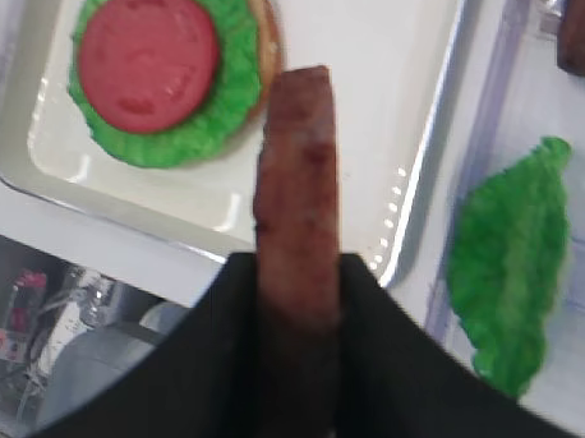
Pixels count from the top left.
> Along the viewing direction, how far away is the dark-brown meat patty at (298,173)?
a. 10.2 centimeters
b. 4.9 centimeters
a
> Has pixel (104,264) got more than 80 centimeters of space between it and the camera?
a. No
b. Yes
a
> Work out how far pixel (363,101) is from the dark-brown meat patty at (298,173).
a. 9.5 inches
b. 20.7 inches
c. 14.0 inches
a
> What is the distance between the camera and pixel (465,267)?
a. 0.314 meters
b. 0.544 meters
a
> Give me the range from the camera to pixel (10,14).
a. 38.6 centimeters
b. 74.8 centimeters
a
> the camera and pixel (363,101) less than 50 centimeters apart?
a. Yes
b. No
a
